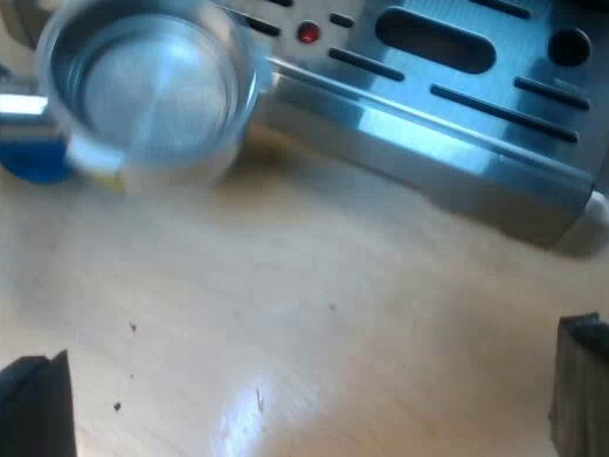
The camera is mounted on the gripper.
In this picture, how far from the camera is pixel (548, 440) (cm)? No need to be exact. Say it as you would aloud. Answer: thirty-four centimetres
In this picture, how far from the camera is the table near (293, 309) (cm)? No need to be exact. Say it as you would aloud. Answer: thirty-six centimetres
In this picture, how far from the camera is the drip tray near (434, 87) (cm)? No need to be exact. Say it as you would aloud. Answer: thirty-two centimetres
In this picture, how far from the camera is the basket near (147, 81) (cm)? No need to be exact. Say it as you would aloud. Answer: twenty-four centimetres
In this picture, how far from the camera is pixel (402, 166) (cm)? No need to be exact. Say it as you would aloud. Answer: thirty-four centimetres
In this picture, how far from the camera is the blue tamper near (30, 159) (cm)? No need to be exact. Say it as you would aloud. Answer: thirty-six centimetres
Distance between the basket near (147, 81) and the blue tamper near (30, 159) please
Answer in cm. No need to be exact. Say it as you would aloud. Answer: fifteen centimetres
how far away is the drip tray near (434, 87) from the table near (293, 309)
Answer in cm. No need to be exact. Say it as you would aloud. Answer: thirteen centimetres
